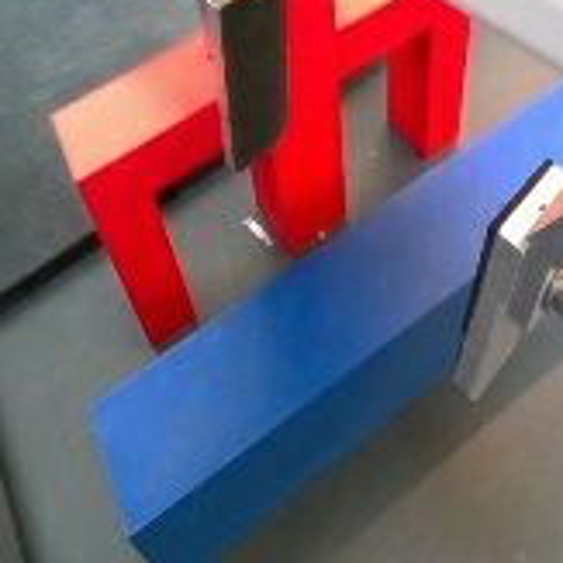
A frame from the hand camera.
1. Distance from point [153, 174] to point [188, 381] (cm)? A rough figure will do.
Approximately 5 cm
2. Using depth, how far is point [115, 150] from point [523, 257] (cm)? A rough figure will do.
Approximately 12 cm
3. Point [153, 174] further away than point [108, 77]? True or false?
False
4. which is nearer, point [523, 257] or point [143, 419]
Point [523, 257]
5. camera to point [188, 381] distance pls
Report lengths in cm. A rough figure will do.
Approximately 16 cm
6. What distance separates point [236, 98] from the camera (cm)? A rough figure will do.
Approximately 17 cm
